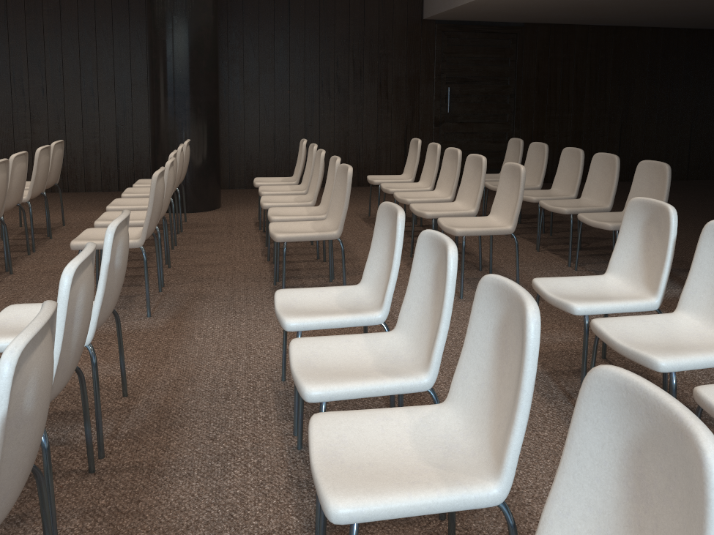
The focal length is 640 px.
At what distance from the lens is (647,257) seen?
3111 millimetres

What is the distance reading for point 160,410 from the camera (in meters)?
2.94

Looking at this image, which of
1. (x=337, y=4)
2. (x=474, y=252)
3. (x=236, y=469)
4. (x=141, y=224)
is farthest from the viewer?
(x=337, y=4)

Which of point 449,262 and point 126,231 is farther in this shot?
point 126,231

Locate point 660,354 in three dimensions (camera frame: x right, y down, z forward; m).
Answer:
(1.09, 0.31, 2.36)

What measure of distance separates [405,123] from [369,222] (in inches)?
118

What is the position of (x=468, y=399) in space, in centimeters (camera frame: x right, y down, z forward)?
(32, 37, 191)

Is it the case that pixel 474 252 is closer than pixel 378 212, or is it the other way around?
pixel 378 212

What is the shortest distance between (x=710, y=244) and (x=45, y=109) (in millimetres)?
8200

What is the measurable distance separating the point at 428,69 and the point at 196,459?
25.2 ft

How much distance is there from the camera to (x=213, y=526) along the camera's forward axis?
222 cm

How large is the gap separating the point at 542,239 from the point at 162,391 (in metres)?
4.17

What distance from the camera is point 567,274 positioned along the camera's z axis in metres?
5.06

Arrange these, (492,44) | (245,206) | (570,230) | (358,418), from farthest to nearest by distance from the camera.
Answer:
(492,44)
(245,206)
(570,230)
(358,418)

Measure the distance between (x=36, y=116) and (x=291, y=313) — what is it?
7.18 metres

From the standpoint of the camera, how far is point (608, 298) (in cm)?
301

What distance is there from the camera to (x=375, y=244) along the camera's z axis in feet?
10.00

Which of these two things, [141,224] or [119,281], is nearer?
[119,281]

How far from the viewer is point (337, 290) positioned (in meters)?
3.06

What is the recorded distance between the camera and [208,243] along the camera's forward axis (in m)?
5.93

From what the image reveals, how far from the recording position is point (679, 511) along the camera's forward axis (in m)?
1.08

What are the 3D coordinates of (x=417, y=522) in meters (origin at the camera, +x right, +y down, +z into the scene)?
(0.20, 0.82, 2.25)

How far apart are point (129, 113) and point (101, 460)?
6916 millimetres
